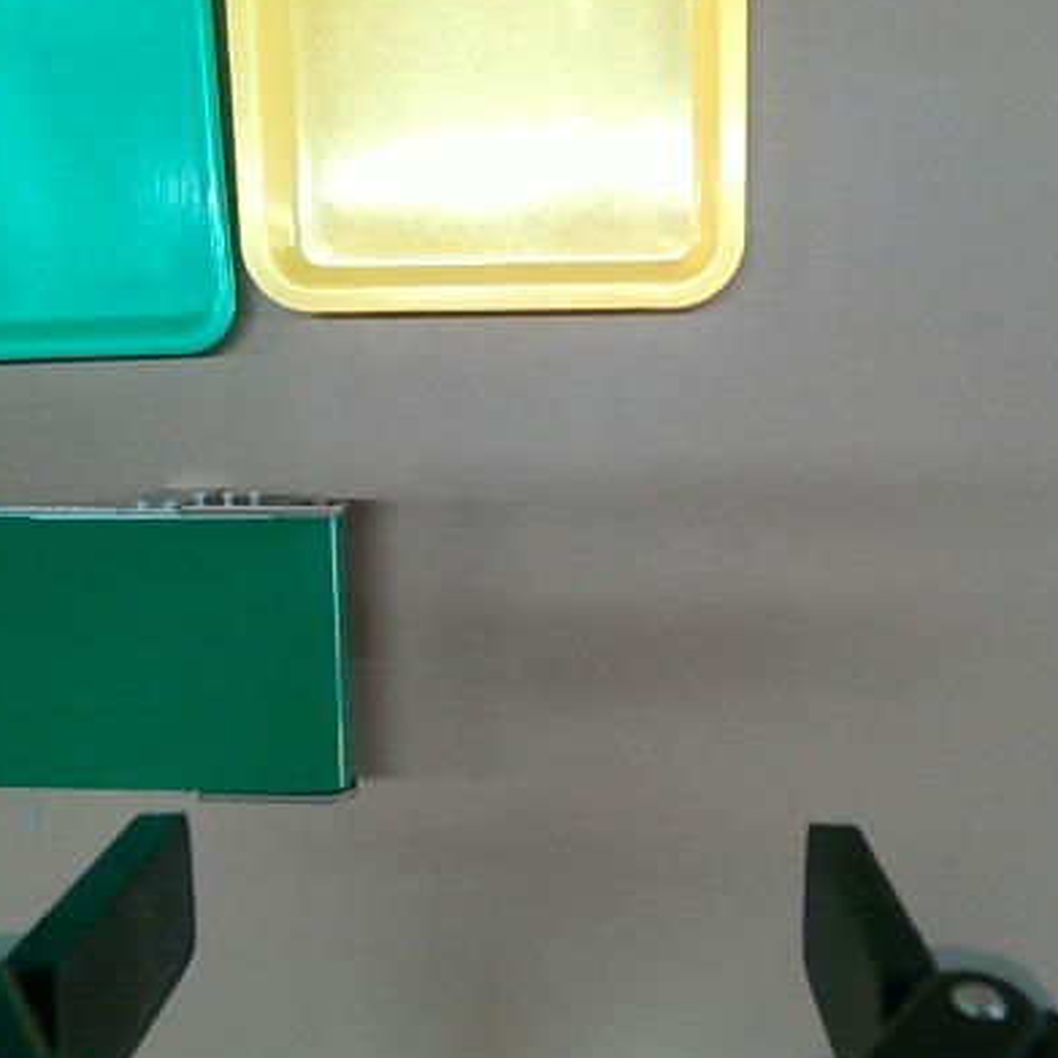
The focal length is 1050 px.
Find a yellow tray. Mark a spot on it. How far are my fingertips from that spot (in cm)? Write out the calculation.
Where the fingertips would meet: at (508, 848), depth ≈ 16.4 cm
Yellow tray: at (491, 4), depth ≈ 55.3 cm
Ahead = object depth − fingertip depth = 55.3 − 16.4 = 38.9 cm
Right of the fingertips ≈ -3.5 cm
Down from the fingertips ≈ -30.5 cm
Straight-line distance = √(ahead² + right² + down²) = √(38.9² + (-3.5)² + (-30.5)²) = 49.6 cm
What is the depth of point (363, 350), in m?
0.584
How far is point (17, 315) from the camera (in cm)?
58.6
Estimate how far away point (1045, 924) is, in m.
0.623
